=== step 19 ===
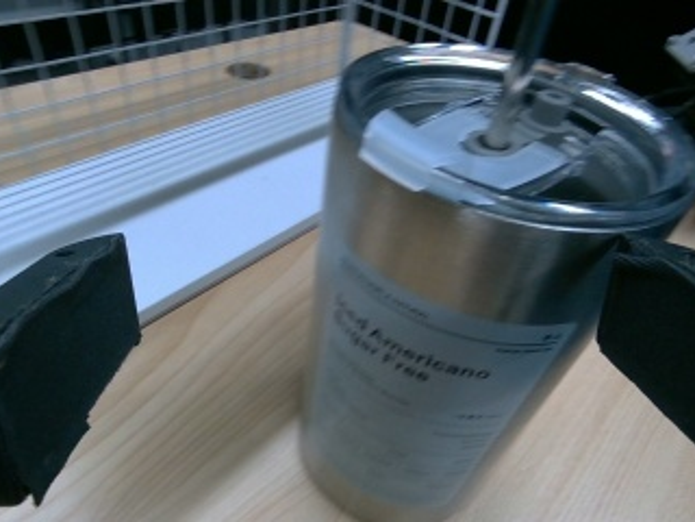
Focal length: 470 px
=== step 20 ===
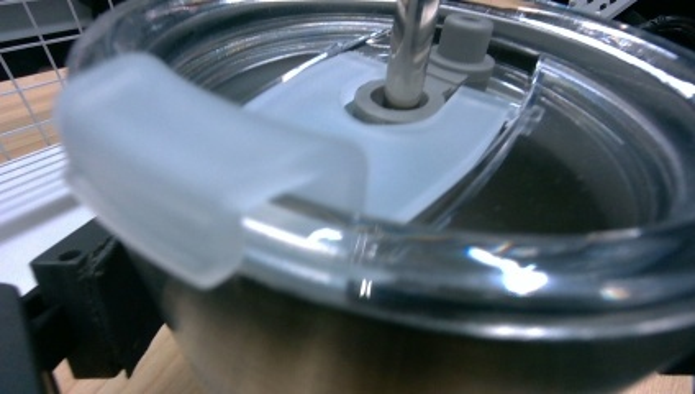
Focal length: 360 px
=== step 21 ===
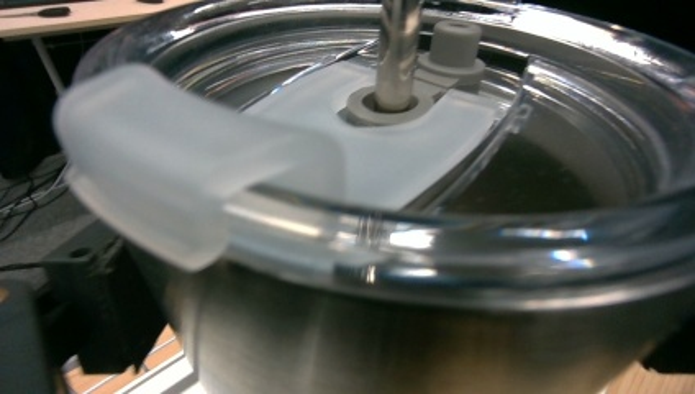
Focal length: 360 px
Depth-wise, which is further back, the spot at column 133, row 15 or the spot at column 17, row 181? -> the spot at column 17, row 181
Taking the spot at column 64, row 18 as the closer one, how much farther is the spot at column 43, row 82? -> around 42.3 centimetres
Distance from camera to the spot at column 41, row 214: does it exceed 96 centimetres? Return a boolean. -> true
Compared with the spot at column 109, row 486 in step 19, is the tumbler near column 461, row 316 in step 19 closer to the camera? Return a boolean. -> true
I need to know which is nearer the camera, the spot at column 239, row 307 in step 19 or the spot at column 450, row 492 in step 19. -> the spot at column 450, row 492 in step 19
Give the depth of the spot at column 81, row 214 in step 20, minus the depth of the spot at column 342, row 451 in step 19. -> 3.8 centimetres
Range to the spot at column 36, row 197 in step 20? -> around 22.0 centimetres
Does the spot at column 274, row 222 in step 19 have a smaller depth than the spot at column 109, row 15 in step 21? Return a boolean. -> true
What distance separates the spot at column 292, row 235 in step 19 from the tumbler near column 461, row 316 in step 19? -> around 20.4 centimetres
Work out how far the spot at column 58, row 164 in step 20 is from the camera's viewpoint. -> around 24.5 centimetres
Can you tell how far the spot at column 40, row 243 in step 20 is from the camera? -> around 19.5 centimetres
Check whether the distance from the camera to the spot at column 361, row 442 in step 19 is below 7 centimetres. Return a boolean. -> false
